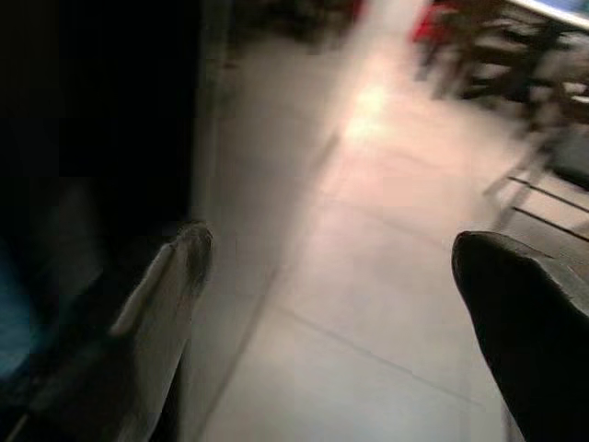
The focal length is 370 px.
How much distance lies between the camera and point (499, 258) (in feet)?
0.27

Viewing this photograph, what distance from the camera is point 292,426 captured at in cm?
79.3

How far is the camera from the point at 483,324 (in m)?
0.09

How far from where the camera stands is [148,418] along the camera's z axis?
0.07 meters

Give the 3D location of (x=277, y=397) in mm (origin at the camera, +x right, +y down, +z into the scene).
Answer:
(-39, 397, 820)

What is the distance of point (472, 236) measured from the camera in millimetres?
95

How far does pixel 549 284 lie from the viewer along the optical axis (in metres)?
0.07

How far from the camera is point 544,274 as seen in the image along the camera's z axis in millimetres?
69

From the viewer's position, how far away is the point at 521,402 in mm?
74

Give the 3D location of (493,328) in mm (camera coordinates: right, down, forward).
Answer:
(45, 25, 83)

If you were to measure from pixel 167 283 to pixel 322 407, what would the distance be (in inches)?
33.77

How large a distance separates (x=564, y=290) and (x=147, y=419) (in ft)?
0.26

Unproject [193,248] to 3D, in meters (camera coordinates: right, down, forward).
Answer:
(-0.024, 0.007, 0.087)

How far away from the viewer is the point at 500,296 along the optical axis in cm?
8.1
